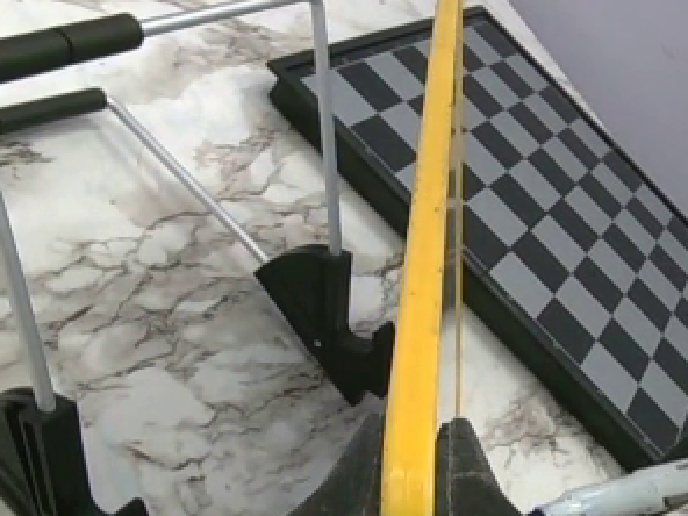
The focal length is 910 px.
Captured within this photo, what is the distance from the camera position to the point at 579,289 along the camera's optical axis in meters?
0.531

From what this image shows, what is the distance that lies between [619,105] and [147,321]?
0.620 meters

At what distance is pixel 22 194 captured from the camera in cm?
36.5

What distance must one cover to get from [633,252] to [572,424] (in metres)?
0.184

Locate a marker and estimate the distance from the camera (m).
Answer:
(640, 493), 0.186 m

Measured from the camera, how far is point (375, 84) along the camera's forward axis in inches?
21.48

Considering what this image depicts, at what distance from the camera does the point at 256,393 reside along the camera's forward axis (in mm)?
364

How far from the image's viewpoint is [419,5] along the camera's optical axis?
72.8 centimetres

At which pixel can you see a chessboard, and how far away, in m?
(570,221), 0.581 m

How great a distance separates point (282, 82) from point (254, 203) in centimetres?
8.9

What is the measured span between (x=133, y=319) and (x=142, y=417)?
4.3 cm

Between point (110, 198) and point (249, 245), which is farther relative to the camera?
point (249, 245)

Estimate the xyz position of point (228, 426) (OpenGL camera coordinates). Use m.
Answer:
(-0.042, -0.063, -0.345)

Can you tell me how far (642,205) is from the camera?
0.678m

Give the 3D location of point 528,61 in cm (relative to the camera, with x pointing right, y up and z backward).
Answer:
(14.9, 15.7, -73.2)

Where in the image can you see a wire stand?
(61, 473)

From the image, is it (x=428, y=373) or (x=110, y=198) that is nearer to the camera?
(x=428, y=373)

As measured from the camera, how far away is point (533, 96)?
68.9 centimetres

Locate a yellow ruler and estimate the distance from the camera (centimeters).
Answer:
(433, 177), 15.7 centimeters

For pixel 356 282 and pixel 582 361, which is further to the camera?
pixel 582 361

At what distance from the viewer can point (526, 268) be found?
20.07 inches
